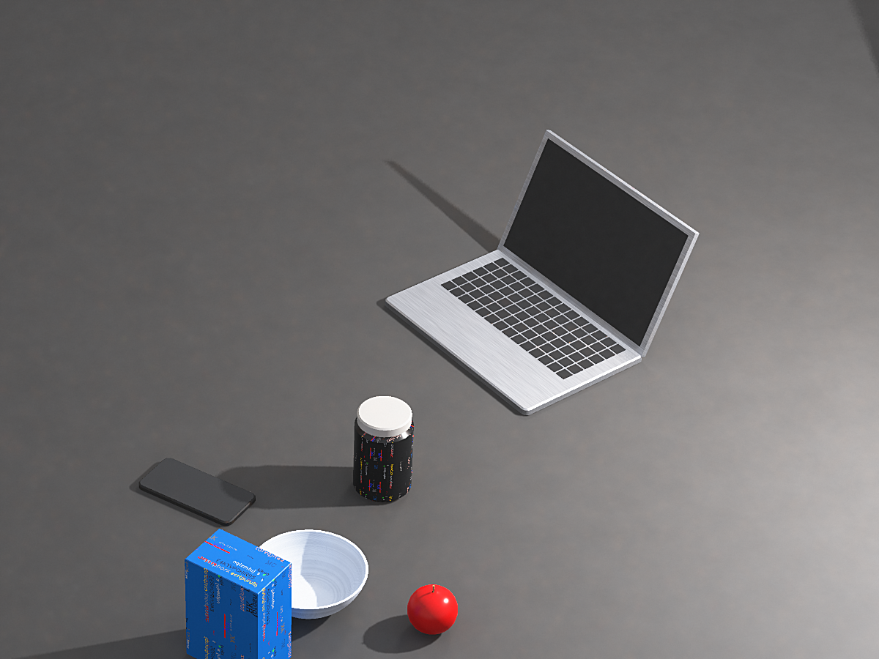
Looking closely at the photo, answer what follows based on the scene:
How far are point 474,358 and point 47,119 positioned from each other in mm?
856

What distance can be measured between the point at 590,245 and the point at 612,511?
463 mm

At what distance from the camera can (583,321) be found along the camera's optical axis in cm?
394.6

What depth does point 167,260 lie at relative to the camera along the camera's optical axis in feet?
13.28

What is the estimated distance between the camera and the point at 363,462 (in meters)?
3.61

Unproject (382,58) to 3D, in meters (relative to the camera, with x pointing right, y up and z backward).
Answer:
(-0.089, 0.422, -4.500)

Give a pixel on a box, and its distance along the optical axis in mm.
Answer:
(237, 601), 3304 mm

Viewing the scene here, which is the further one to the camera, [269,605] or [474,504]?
[474,504]

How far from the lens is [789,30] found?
4.62 metres

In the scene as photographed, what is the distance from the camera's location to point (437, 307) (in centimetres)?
396.1

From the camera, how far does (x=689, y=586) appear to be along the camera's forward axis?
354.0 cm

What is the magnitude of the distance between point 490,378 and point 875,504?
21.16 inches

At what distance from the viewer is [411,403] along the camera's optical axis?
3.81 m

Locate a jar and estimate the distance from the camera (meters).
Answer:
(383, 449), 3.586 meters

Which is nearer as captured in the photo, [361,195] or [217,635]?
[217,635]

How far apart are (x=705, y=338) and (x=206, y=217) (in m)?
0.74

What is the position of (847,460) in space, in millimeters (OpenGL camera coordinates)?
(531, -170, -3747)

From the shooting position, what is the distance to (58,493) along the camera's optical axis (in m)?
3.63
